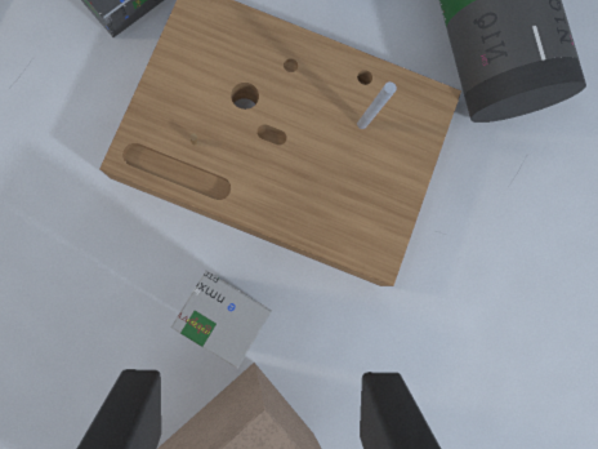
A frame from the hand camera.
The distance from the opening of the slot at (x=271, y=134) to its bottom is 0.010 m.
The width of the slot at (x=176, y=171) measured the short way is 0.014 m.
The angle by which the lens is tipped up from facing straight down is 9°.
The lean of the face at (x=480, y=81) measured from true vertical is 18°.
